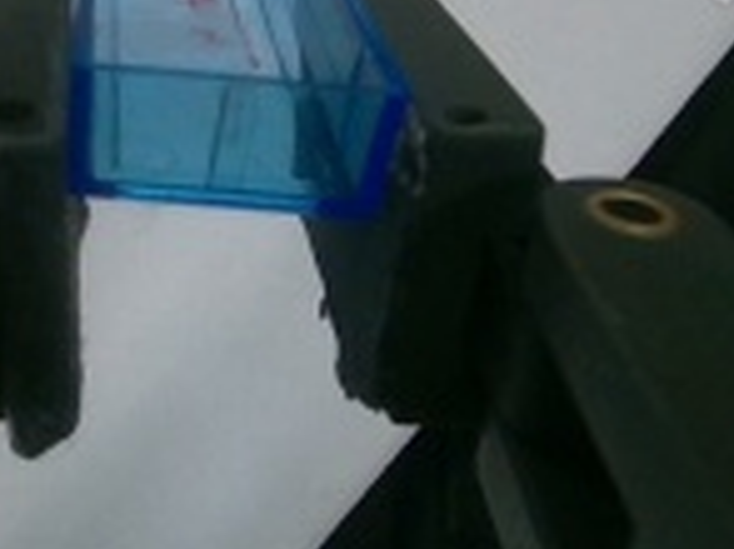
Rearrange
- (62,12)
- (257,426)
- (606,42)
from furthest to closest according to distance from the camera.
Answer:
1. (606,42)
2. (257,426)
3. (62,12)

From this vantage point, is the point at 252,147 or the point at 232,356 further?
the point at 232,356

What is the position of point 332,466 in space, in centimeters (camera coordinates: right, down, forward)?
(-0.7, 3.1, 18.5)

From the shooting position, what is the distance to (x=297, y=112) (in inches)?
3.60

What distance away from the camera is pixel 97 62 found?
0.090 metres

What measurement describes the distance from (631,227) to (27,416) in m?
0.050

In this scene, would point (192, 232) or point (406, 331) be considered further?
point (192, 232)

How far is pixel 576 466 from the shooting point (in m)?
0.088

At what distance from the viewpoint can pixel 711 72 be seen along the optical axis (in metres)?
0.240

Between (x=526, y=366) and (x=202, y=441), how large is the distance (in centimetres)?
9.9

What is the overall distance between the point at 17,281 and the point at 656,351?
0.047m

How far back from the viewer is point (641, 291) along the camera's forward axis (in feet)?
0.254

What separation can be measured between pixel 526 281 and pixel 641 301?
0.013 metres

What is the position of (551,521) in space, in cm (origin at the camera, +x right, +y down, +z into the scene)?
(1.2, 1.7, 8.5)

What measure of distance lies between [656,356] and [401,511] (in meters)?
0.122

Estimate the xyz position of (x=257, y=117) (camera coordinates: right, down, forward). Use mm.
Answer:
(-9, -13, 90)

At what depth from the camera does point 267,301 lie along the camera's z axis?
0.190 meters

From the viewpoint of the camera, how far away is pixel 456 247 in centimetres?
9.3

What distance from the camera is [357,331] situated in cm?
10.1

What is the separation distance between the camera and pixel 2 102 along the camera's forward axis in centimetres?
8.4

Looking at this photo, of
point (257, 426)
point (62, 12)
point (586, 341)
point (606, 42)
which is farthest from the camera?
point (606, 42)

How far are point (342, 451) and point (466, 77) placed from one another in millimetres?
100
